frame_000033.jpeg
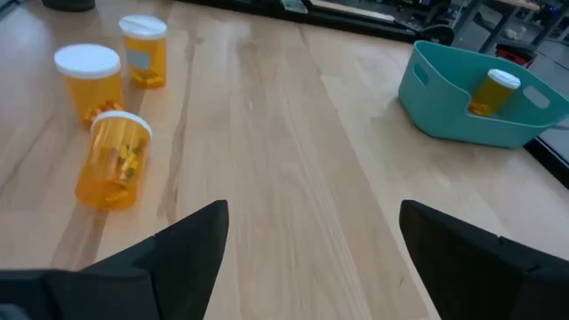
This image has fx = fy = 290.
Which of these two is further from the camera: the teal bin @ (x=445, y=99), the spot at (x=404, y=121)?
The spot at (x=404, y=121)

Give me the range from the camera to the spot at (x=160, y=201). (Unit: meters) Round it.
Around 0.23 m

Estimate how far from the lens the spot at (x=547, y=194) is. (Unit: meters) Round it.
Around 0.36 m

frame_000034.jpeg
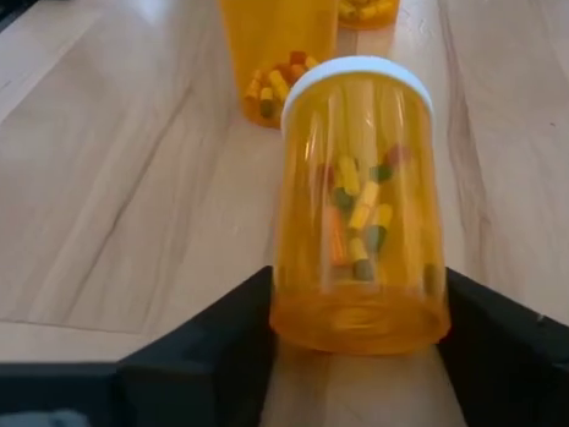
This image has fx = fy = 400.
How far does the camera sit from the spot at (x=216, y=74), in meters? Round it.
Around 0.18 m

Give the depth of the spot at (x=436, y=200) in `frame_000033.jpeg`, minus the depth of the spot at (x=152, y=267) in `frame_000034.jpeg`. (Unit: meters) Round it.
0.19 m

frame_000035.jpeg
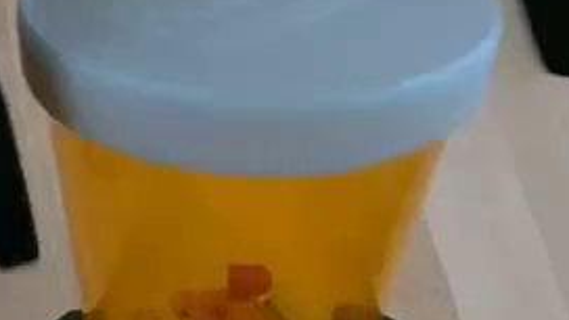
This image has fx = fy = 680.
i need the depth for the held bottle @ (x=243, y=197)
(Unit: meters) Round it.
Around 0.06 m

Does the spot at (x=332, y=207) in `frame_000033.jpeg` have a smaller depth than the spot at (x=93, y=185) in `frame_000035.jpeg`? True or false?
False

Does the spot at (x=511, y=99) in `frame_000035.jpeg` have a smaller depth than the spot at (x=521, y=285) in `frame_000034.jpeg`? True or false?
False

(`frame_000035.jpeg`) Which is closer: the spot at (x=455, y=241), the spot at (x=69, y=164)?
The spot at (x=69, y=164)

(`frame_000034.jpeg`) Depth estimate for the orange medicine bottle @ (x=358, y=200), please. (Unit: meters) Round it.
Around 0.09 m

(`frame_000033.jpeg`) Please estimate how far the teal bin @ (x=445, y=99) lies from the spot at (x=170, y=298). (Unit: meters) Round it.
Around 0.37 m

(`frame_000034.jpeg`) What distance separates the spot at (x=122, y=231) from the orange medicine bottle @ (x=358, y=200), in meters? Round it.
Around 0.08 m

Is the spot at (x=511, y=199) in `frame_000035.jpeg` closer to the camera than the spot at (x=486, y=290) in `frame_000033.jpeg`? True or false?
False

